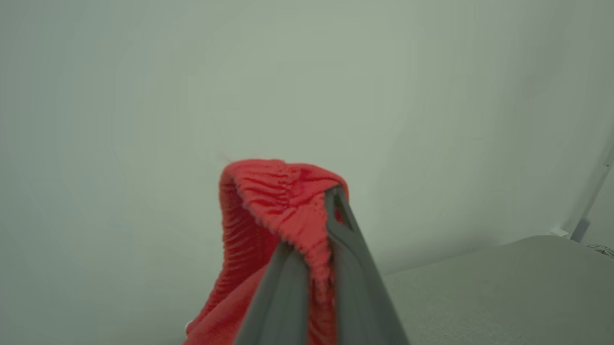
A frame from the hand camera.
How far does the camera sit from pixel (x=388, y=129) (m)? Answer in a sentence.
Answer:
That's 0.43 metres.
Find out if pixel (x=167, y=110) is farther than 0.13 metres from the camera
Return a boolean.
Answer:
true
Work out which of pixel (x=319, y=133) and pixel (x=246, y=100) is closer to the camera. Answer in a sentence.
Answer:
Pixel (x=246, y=100) is closer.
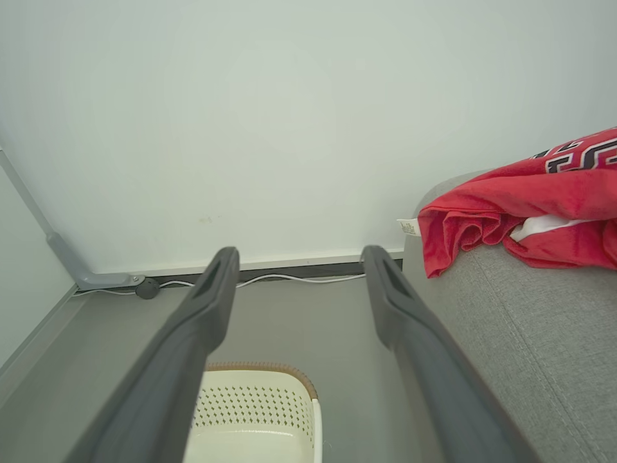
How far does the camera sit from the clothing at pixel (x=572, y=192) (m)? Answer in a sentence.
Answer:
That's 0.26 metres.
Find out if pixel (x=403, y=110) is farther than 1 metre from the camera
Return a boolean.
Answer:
false
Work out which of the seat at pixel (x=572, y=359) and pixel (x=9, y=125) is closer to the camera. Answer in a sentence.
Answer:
The seat at pixel (x=572, y=359) is closer.
